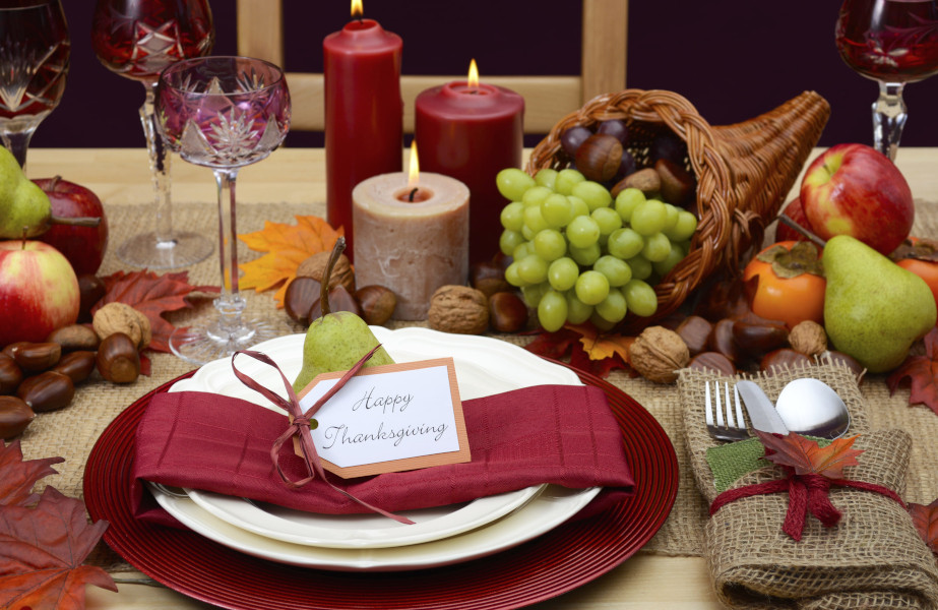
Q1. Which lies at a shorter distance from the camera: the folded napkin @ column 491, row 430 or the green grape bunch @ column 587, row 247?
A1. The folded napkin

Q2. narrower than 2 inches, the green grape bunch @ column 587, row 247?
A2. No

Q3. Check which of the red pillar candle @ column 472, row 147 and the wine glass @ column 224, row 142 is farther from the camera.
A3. The red pillar candle

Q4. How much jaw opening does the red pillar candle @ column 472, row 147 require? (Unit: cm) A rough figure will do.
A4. Around 7 centimeters

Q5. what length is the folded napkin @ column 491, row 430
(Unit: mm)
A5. Around 237 millimeters

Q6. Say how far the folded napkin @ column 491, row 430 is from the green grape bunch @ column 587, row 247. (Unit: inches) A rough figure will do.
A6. Around 7 inches

